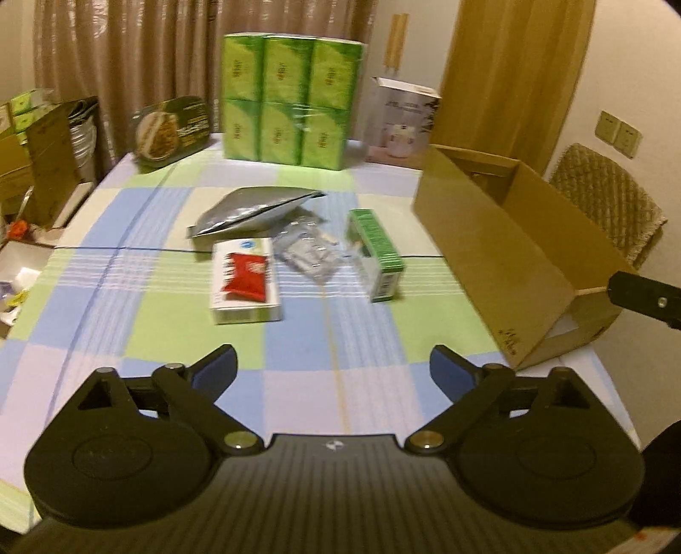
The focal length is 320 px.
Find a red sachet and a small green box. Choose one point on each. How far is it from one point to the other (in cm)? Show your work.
Red sachet: pixel (247, 281), depth: about 31.4 cm
Small green box: pixel (287, 54), depth: about 45.6 cm
Gap in the image plane: about 38.7 cm
Depth gap = 45.6 - 31.4 = 14.2 cm
Distance = sqrt(gap in the image plane^2 + depth gap^2) = sqrt(38.7^2 + 14.2^2) = 41.2 cm
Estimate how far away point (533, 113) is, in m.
0.764
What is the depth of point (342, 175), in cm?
60.9
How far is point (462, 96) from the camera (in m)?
0.713
